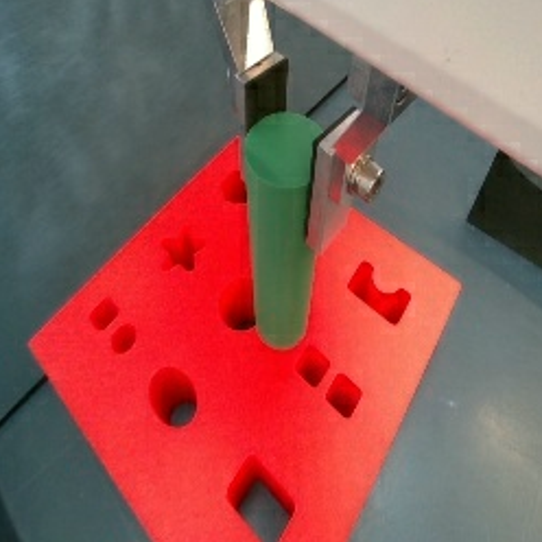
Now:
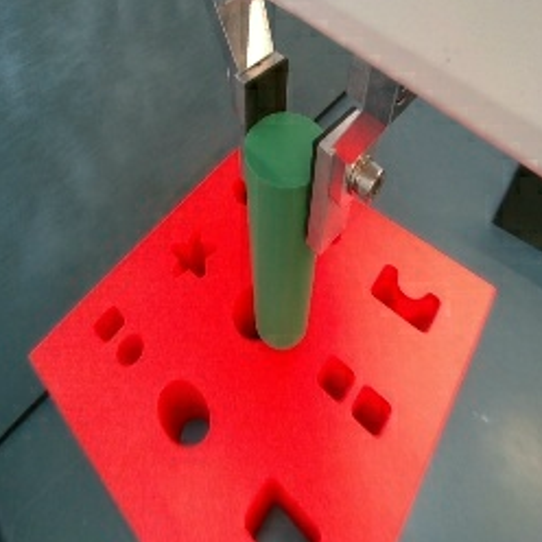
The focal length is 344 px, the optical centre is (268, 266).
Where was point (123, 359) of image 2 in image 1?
[117, 347]
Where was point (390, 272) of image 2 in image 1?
[366, 268]
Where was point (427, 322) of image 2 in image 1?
[397, 315]
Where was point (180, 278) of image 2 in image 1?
[170, 272]
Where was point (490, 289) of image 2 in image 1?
[457, 285]
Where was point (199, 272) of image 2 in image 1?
[189, 266]
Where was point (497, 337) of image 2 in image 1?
[465, 329]
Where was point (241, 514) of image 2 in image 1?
[224, 487]
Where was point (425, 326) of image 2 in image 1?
[395, 319]
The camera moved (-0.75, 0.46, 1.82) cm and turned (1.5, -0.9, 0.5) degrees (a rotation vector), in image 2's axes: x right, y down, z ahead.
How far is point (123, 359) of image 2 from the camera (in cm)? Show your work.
In image 1: (117, 347)
Lens distortion: small, but non-square pixels can throw off triangulation
Depth by eye ≈ 23.3 cm
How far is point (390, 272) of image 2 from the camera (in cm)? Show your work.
In image 1: (366, 268)
Lens distortion: small
With the camera's turn undone = (366, 268) rotated by (-1.5, 0.9, -0.5) degrees = (372, 276)
Shift in x = 372 - 390 = -18 px
Pixels from centre = 372 - 268 = 104 px
Depth = (focal length * move right - pixels from centre * move ahead) / shift = (344 * (-0.75) - 104 * 1.82) / (-18) = (-258 - 189.28) / (-18) = -447.28 / (-18) = 24.8 cm
